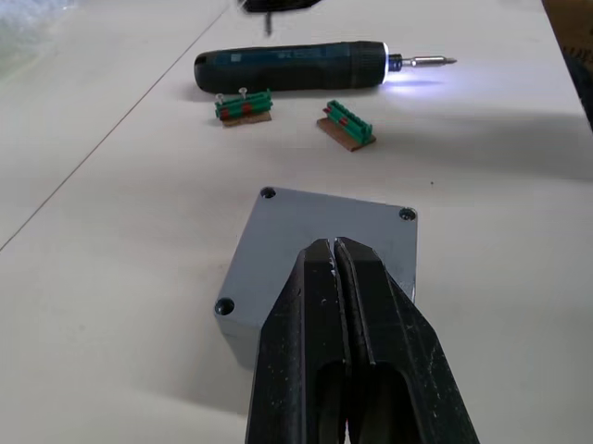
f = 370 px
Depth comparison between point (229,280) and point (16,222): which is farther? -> Point (16,222).
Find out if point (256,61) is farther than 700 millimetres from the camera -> No.
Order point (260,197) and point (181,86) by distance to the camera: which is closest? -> Point (260,197).
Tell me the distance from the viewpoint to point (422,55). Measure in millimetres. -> 374 millimetres.
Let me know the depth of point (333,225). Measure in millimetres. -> 167 millimetres.
